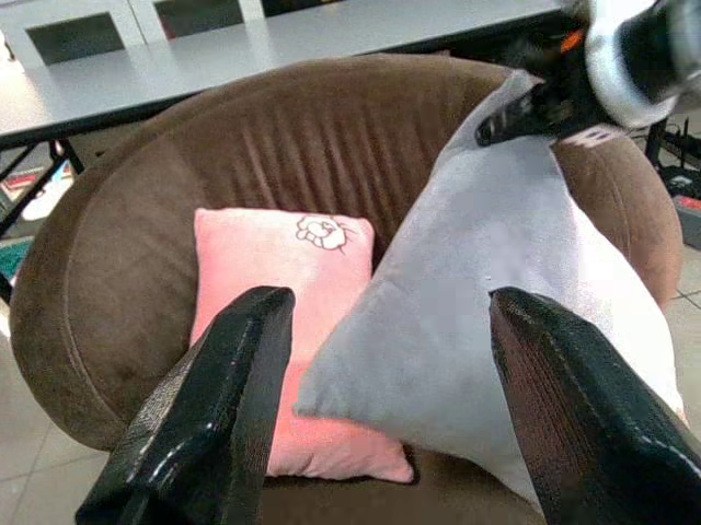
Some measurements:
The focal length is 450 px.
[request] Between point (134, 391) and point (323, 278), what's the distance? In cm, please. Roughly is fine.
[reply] 29 centimeters
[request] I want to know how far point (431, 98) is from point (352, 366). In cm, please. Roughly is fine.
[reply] 51 centimeters
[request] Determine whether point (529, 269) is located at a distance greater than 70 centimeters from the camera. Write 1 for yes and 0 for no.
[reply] 0
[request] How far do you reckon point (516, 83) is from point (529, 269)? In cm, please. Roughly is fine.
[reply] 13 centimeters
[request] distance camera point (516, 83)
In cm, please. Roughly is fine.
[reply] 32 centimeters
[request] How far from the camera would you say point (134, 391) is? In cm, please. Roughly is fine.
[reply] 58 centimeters
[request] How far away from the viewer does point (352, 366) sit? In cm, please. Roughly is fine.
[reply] 32 centimeters
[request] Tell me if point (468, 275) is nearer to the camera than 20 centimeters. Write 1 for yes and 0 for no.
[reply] 0
